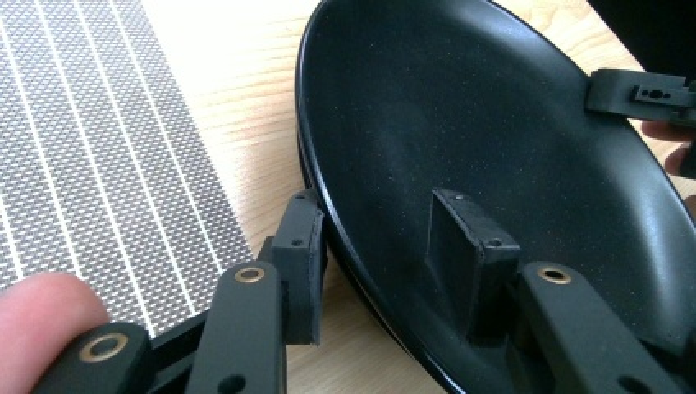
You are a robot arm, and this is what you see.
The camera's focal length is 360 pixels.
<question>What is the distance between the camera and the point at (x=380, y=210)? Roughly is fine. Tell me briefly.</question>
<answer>Depth: 13 cm.</answer>
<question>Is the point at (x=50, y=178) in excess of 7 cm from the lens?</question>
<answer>yes</answer>
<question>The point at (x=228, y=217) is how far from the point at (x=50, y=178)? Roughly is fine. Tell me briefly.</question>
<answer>Somewhere around 6 cm.</answer>
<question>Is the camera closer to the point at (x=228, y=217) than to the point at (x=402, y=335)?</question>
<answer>no</answer>
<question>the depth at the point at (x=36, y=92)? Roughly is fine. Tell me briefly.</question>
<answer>Depth: 12 cm.</answer>
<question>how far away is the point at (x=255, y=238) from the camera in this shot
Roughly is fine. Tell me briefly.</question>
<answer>Around 14 cm.</answer>
